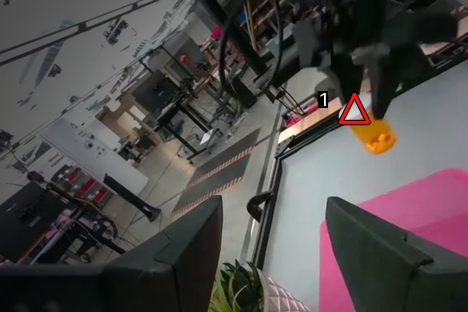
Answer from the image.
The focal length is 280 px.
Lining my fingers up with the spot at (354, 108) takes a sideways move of 4.6 inches right.
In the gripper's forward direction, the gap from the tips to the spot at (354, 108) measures 9.7 inches.
